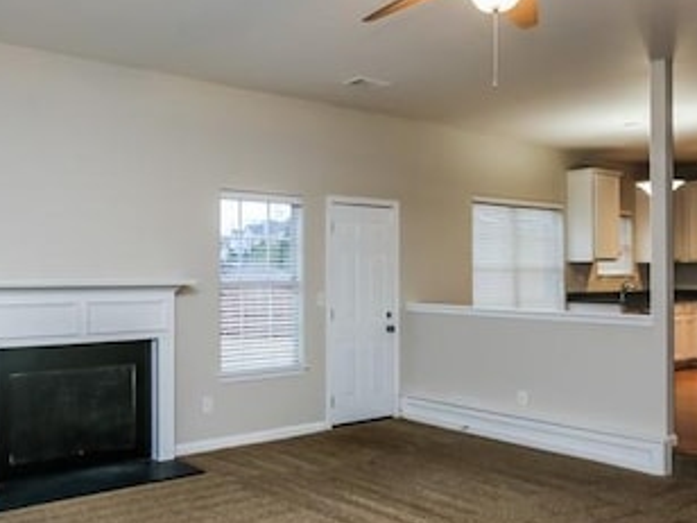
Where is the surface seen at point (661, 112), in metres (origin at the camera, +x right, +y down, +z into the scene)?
(2.11, -1.03, 5.49)

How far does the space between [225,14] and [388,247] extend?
3247mm

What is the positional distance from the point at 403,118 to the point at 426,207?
0.88 metres

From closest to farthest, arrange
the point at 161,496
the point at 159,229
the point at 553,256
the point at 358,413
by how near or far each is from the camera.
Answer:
the point at 161,496 < the point at 159,229 < the point at 358,413 < the point at 553,256

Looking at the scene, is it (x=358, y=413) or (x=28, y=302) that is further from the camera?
(x=358, y=413)

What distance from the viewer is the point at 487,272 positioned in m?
8.09

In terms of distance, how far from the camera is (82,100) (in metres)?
4.82

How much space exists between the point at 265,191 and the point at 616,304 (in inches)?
206

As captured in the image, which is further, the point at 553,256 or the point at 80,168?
the point at 553,256

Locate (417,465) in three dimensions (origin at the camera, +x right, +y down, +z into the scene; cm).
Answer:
(46, 144, 531)

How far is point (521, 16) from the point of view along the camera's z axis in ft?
10.8

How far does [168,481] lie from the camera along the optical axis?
464cm

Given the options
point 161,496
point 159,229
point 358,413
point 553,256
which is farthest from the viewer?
point 553,256

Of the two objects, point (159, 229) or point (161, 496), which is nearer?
point (161, 496)

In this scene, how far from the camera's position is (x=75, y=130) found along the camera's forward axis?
15.7ft

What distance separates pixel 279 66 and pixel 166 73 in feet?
2.76

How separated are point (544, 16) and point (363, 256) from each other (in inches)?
109

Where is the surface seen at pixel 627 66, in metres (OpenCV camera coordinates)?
(1.94, -1.38, 5.64)

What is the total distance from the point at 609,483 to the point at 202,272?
313cm

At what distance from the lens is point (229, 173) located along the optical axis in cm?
571

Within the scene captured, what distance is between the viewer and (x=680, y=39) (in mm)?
5036

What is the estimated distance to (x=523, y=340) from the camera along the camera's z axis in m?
6.17

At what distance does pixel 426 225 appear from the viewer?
7.31 m
